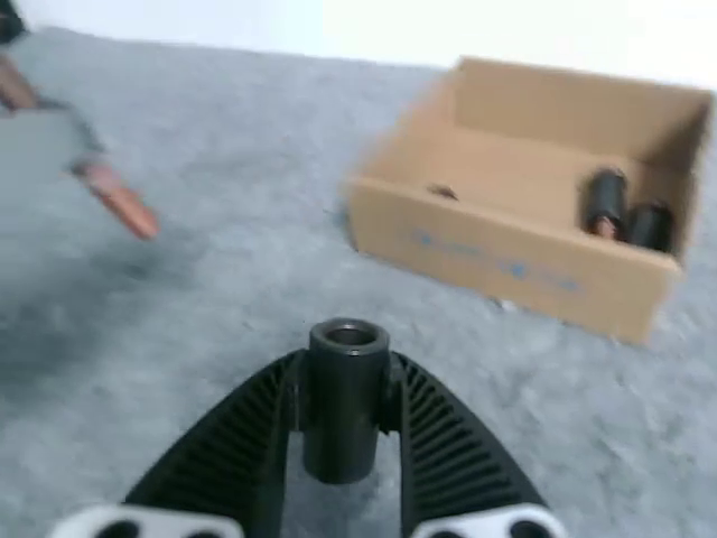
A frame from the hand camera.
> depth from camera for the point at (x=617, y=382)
around 22 cm
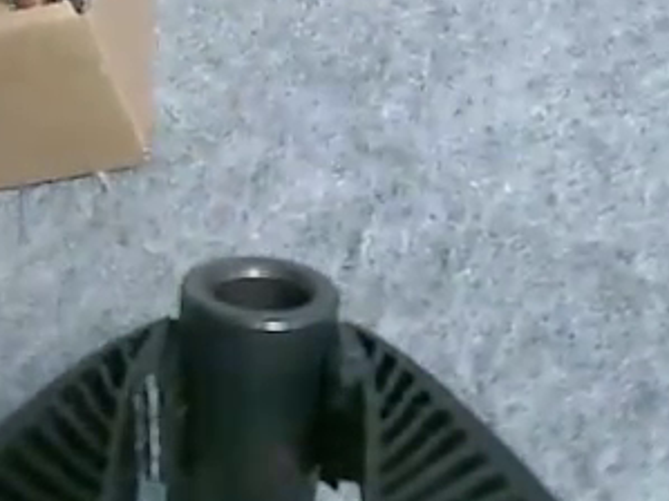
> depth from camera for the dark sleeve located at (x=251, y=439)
around 12 cm
